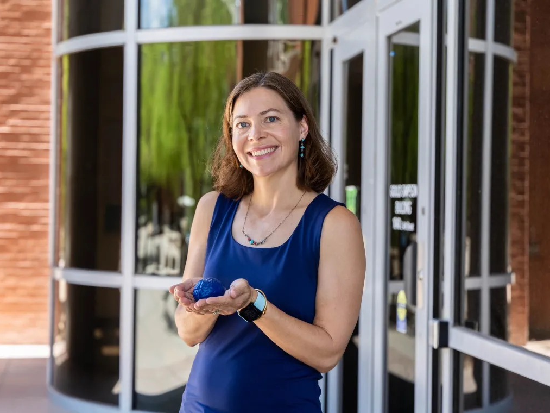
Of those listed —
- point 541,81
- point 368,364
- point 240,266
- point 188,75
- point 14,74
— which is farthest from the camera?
point 14,74

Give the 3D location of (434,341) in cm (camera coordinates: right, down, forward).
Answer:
(61, 52, 301)

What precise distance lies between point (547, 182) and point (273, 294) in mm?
1057

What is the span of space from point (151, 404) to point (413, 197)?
2.47 metres

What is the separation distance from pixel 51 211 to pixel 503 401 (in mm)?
3862

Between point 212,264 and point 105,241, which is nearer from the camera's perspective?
point 212,264

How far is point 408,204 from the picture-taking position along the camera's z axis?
11.0 ft

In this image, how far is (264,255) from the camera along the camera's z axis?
5.47 ft

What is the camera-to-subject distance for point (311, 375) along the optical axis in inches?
65.3

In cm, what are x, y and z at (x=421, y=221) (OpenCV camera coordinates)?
(59, 6, 315)

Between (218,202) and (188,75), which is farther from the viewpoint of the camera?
(188,75)

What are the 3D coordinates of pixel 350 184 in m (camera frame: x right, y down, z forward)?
(0.40, -0.12, 4.12)

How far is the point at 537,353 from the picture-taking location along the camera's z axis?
231 cm

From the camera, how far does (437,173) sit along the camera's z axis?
3031 millimetres

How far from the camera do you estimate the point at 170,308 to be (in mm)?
4862

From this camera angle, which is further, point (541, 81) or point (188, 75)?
point (188, 75)

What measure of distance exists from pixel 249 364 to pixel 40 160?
6.24m

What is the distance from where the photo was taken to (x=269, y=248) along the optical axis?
65.9 inches

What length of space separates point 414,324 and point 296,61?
1973 mm

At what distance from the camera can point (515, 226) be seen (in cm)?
249

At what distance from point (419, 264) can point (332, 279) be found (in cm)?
160

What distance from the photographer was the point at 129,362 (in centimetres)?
494

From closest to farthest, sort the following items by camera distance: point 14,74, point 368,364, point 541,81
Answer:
point 541,81 → point 368,364 → point 14,74
